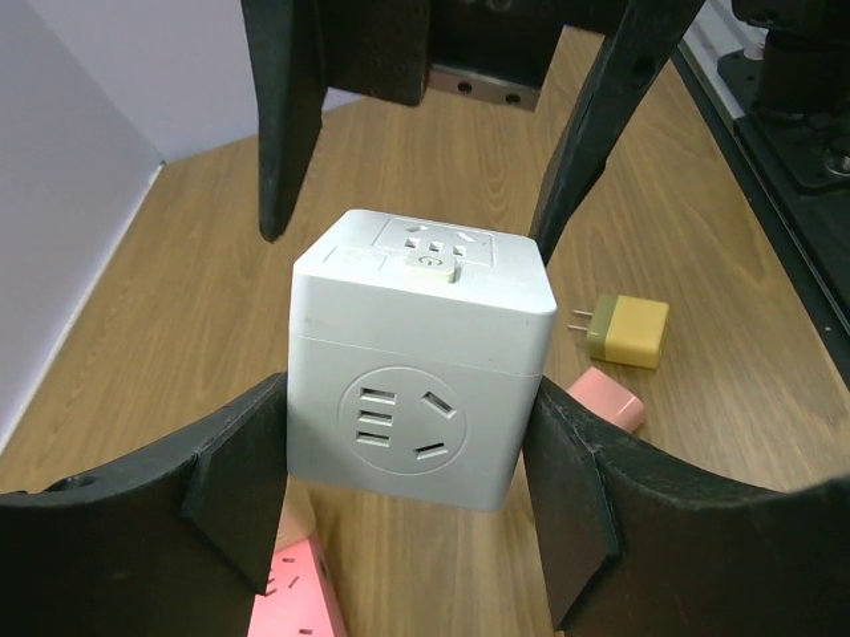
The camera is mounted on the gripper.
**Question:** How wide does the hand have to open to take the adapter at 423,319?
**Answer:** 5.7 cm

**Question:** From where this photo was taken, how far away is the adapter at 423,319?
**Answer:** 11.1 cm

